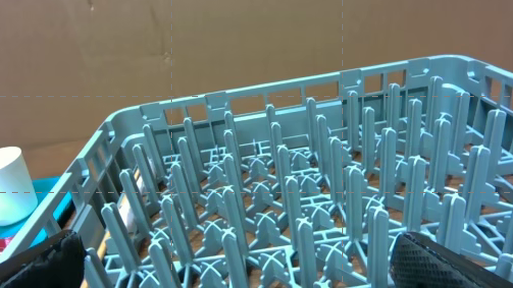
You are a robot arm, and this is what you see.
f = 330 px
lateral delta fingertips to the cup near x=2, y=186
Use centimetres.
left by 28.6

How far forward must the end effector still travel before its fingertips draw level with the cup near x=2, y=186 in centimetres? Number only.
25.7

